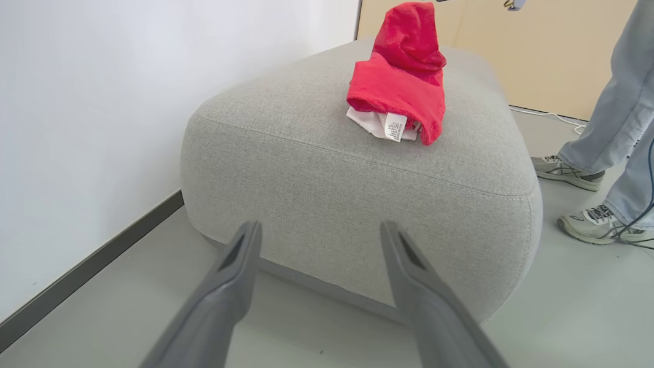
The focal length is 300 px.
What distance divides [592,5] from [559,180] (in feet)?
3.34

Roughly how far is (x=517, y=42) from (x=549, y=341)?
1566 mm

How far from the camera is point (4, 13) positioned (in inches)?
13.64

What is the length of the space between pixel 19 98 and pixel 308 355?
0.56 metres

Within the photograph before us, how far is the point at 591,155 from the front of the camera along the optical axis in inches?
37.10

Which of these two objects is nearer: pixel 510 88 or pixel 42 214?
pixel 42 214

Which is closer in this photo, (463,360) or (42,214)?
(463,360)

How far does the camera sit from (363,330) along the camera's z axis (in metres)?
0.52

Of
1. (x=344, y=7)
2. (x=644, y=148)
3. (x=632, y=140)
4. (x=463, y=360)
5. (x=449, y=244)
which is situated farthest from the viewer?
(x=344, y=7)

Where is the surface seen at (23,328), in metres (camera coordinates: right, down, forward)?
(-0.489, 0.234, 0.453)

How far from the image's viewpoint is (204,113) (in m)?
0.45

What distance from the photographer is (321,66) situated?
1.973 feet

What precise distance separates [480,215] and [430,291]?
0.31 m

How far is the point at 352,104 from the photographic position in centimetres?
37.8

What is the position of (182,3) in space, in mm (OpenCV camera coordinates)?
(-287, -359, 594)

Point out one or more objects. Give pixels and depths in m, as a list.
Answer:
- plain white wall (58, 98): 0.435 m
- person (640, 98): 0.782 m

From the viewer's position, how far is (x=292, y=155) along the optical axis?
39.7cm

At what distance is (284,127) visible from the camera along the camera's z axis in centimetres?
40.9
